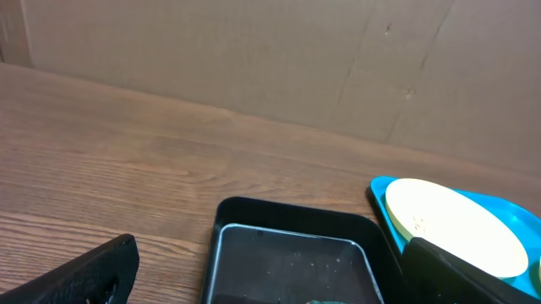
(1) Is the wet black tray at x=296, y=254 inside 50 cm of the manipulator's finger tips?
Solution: yes
